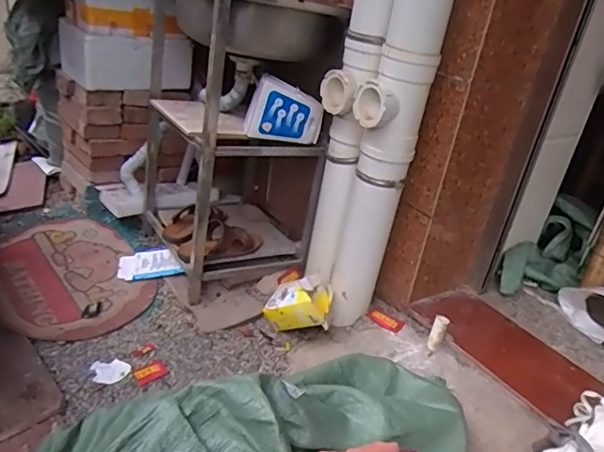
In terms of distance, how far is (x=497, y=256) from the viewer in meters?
1.344

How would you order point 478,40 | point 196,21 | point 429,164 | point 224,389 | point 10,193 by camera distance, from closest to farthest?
point 224,389, point 478,40, point 429,164, point 196,21, point 10,193

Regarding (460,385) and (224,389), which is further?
(460,385)

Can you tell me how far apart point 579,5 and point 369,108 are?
18.82 inches

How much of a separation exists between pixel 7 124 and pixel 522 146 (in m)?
1.855

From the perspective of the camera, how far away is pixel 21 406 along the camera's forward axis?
97.6cm

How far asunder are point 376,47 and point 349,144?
0.216 metres

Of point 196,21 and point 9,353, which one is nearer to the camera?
point 9,353

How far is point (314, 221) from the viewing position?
1345 mm

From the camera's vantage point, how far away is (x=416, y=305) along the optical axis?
4.200ft

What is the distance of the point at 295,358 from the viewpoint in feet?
3.994

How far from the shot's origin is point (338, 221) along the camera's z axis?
1.260 metres

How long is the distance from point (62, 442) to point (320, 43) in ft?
3.325

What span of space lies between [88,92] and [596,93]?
1.356 m

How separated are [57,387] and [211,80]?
70.0cm

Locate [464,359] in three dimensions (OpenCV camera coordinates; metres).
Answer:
(0.361, 0.296, 1.136)

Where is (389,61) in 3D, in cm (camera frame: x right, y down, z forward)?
(17.3, -32.1, 103.0)

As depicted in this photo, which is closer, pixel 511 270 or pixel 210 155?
pixel 210 155

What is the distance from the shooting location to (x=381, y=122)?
1030 millimetres

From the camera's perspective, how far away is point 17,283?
128.1cm

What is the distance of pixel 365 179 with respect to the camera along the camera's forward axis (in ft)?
3.778

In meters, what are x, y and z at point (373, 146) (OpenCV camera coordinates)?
(0.151, -0.168, 1.108)

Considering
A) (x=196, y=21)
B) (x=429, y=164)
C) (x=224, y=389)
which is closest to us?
(x=224, y=389)
